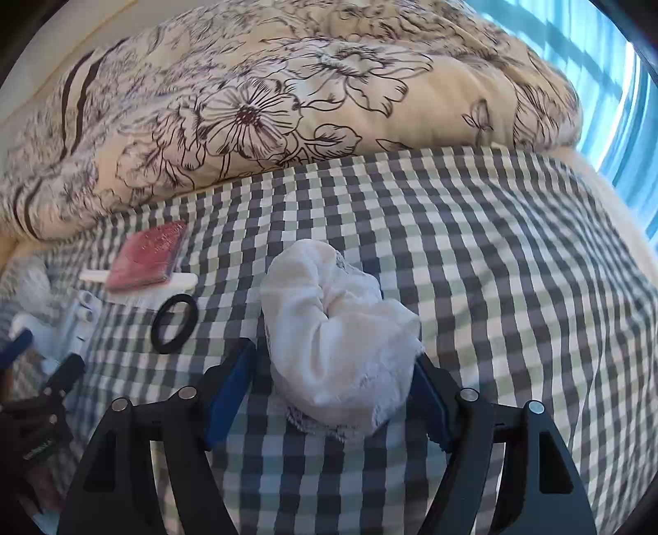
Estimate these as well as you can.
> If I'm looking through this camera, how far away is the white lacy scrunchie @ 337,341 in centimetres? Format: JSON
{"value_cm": 9.2}
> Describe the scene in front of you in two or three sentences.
A bed or similar soft surface is covered with a checked cloth, with rumpled floral bedding behind it and a bright blue curtain at the upper right. A gathered piece of white fabric with lacy edging sits between the black gripper fingers. To the left lie a few small items, including a reddish packet and a black band.
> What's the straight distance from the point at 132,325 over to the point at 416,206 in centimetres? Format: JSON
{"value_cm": 21.8}
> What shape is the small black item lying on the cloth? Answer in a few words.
A ring, slightly oval
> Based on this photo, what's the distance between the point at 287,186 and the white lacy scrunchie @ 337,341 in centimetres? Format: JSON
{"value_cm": 13.8}
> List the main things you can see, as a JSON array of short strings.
["white lacy fabric bundle", "black ring-shaped band", "small red packet", "flat white strip", "pale plastic item with holes", "checked cloth", "floral bedding", "blue curtain", "black gripper fingers"]
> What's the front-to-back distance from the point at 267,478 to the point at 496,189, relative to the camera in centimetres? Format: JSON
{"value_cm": 8.0}
